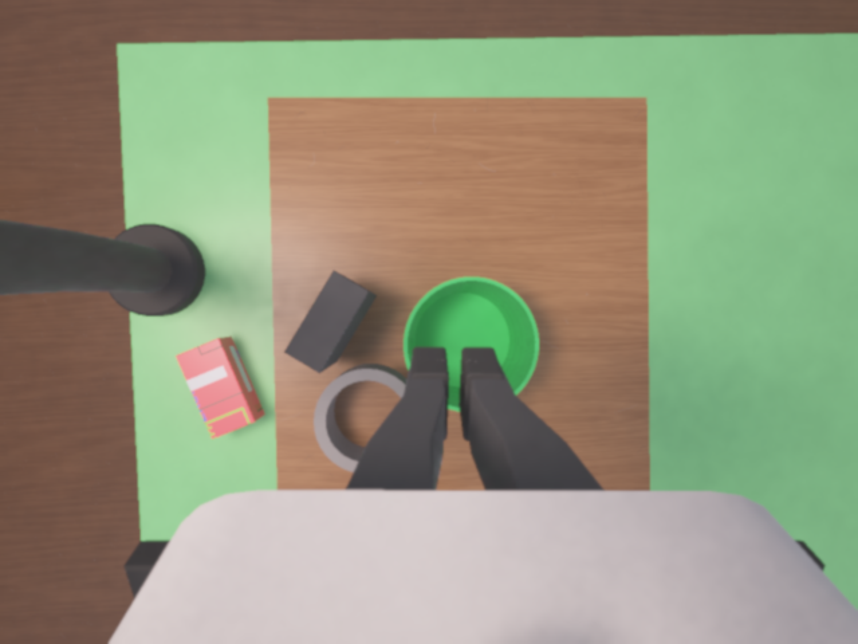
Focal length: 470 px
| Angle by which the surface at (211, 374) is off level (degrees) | 0 deg |
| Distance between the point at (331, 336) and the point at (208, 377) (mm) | 146 millimeters |
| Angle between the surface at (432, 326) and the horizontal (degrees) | 0 deg |
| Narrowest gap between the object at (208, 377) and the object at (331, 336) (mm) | 67 millimeters |
